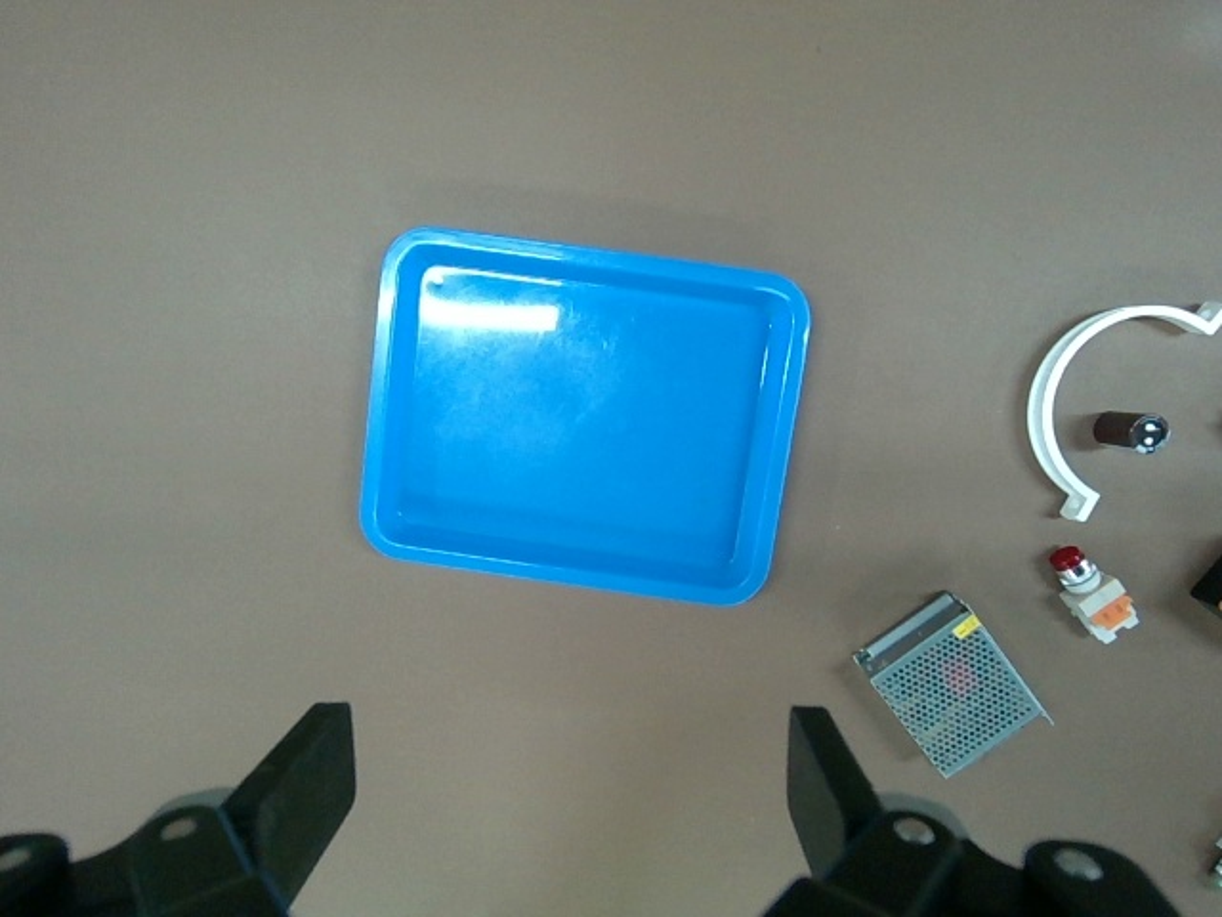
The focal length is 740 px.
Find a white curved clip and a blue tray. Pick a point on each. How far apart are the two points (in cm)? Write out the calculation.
White curved clip: pixel (1045, 390), depth ≈ 58.0 cm
Blue tray: pixel (583, 409), depth ≈ 61.0 cm
Difference across the image ≈ 36.6 cm
Depth difference = 61.0 - 58.0 = 3.0 cm
Straight-line distance = √(difference across the image² + depth difference²) = √(36.6² + 3.0²) = 36.7 cm
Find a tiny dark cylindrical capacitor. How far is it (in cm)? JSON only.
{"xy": [1142, 434], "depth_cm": 55.3}
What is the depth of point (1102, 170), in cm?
57.7
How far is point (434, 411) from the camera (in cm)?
61.2
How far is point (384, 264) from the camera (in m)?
0.571
